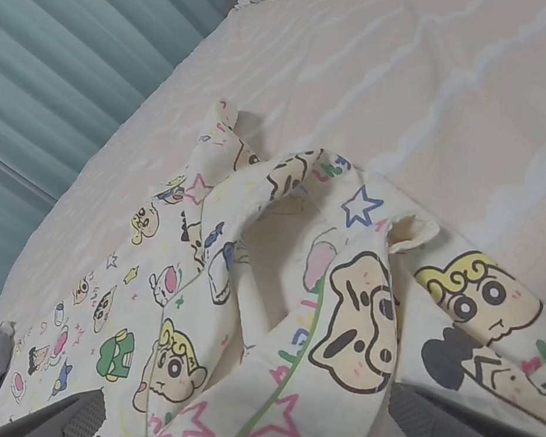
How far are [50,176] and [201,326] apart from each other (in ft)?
5.61

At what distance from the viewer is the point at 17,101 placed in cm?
112.9

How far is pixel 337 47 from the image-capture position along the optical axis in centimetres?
29.8

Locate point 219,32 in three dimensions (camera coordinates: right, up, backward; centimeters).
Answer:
(-16.8, 63.3, -93.6)

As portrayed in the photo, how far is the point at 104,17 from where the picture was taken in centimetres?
112.3

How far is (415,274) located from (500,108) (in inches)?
4.27

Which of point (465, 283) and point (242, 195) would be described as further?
point (242, 195)

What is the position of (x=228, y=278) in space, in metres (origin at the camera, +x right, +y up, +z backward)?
(-0.022, -0.030, -0.149)

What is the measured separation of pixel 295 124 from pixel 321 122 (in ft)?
0.09

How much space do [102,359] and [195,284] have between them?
148mm

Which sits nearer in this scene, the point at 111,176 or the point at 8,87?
the point at 111,176

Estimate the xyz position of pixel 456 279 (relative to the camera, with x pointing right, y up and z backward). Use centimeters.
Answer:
(7.4, -2.3, -11.2)

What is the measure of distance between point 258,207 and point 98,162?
103.1cm

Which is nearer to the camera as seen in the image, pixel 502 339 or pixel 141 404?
pixel 502 339

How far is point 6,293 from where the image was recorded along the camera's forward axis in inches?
37.51

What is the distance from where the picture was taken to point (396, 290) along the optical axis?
0.12 meters

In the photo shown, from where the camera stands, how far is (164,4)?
3.942 ft

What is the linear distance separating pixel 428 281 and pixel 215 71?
587 millimetres

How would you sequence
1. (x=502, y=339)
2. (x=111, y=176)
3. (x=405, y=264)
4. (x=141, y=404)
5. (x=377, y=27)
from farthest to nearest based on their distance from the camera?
(x=111, y=176)
(x=377, y=27)
(x=141, y=404)
(x=405, y=264)
(x=502, y=339)

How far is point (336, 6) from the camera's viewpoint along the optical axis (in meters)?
0.39

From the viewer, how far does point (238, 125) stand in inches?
12.91

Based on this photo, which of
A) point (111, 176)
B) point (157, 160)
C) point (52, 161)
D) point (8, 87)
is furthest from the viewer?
point (52, 161)

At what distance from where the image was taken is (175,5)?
122.6cm
